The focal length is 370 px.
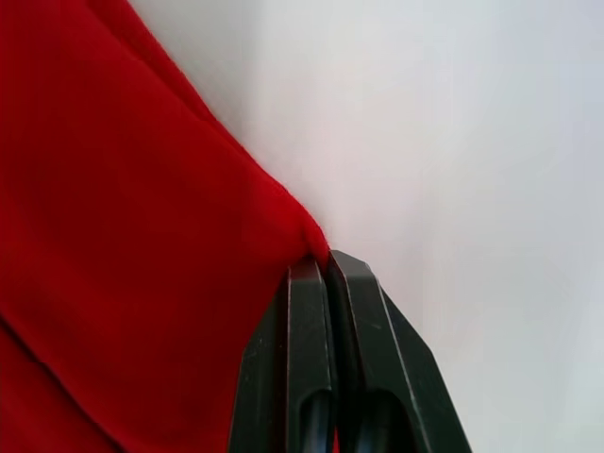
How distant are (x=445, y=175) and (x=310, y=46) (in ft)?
0.164

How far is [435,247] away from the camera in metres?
0.104

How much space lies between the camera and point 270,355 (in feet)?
0.197

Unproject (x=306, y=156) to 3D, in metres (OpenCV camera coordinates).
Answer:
(0.001, -0.018, 0.096)

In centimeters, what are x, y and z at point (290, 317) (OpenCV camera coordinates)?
(-0.2, 1.6, 6.4)

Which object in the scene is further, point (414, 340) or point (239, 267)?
point (239, 267)

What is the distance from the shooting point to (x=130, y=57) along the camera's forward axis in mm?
82

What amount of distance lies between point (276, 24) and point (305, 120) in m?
0.025

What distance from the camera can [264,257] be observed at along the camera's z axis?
87 millimetres

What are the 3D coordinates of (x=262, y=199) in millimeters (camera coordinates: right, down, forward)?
(-9, -6, 88)

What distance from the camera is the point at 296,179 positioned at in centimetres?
9.7

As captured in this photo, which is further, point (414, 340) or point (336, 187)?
point (336, 187)

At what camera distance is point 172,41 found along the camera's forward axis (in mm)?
91

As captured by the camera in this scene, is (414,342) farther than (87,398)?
No

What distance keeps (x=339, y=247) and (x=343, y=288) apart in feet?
0.099

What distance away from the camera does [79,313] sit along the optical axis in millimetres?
89

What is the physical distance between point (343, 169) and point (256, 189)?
0.025 meters

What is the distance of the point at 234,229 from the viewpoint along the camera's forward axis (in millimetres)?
86

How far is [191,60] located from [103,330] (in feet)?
0.230

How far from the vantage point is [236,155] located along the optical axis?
0.088m

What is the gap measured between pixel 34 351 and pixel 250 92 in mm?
83
